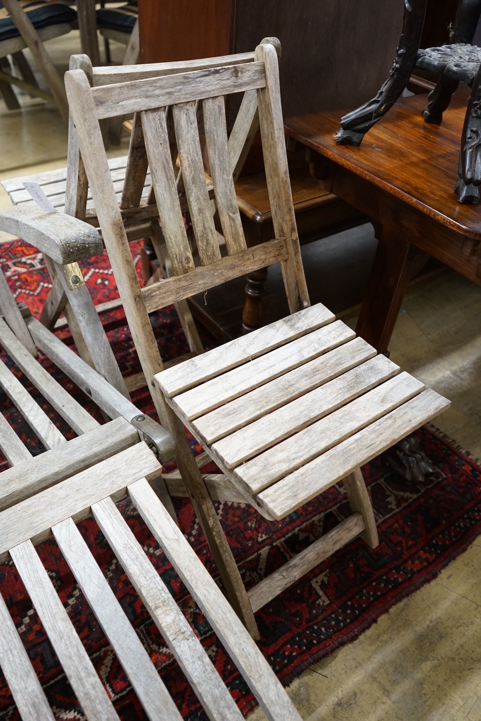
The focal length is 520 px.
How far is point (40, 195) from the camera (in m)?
1.29
